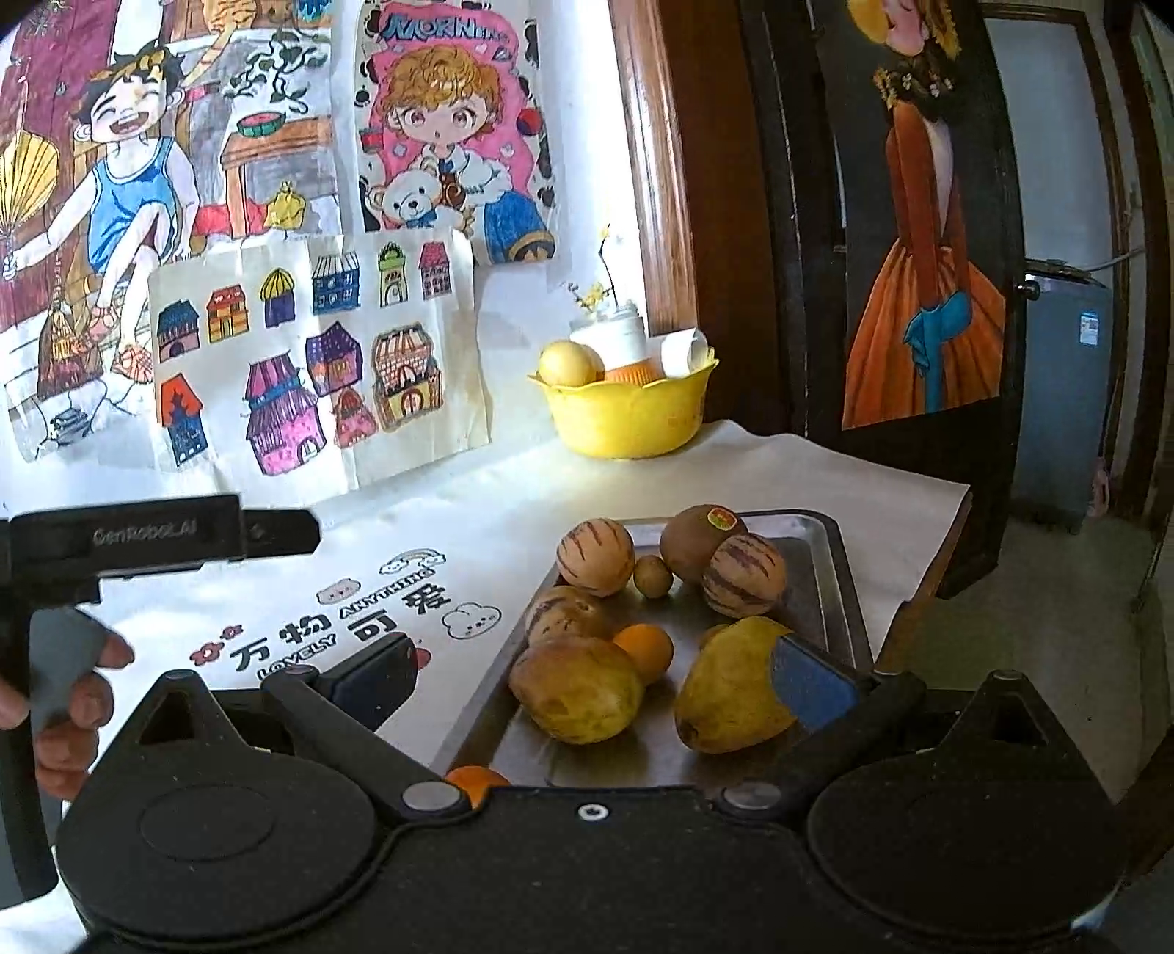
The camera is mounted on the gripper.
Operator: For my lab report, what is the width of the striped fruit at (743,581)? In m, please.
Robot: 0.045 m
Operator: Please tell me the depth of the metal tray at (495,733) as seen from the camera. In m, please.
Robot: 0.259 m
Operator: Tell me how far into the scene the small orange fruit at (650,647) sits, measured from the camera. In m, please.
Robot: 0.273 m
